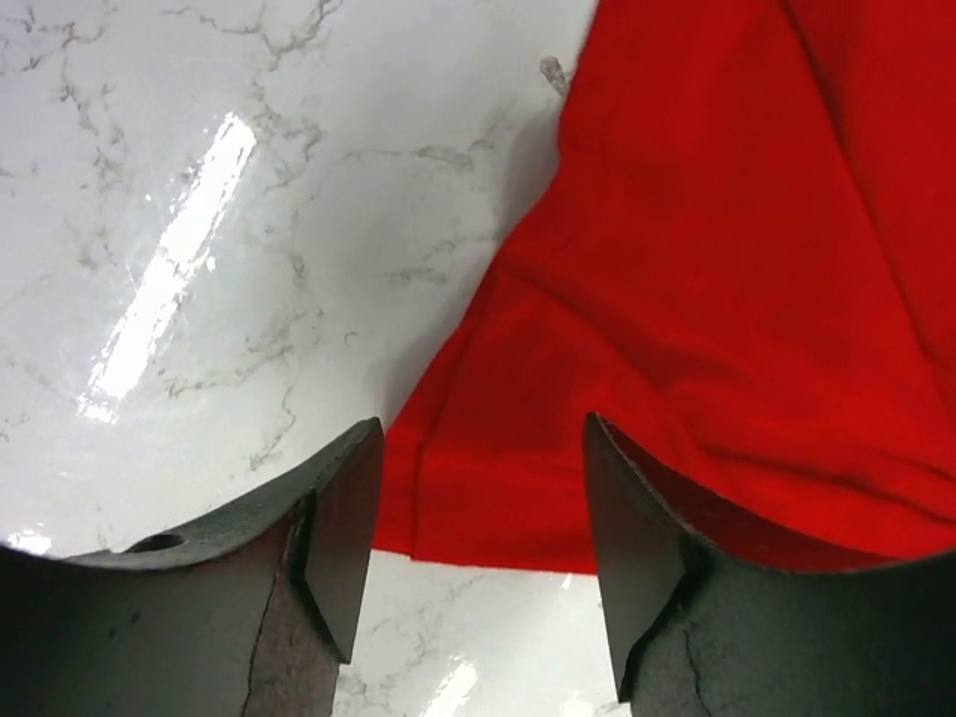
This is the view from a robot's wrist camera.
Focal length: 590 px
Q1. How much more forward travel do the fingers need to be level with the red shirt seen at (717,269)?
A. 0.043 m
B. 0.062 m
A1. B

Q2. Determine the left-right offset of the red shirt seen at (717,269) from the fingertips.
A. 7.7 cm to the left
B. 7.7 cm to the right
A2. B

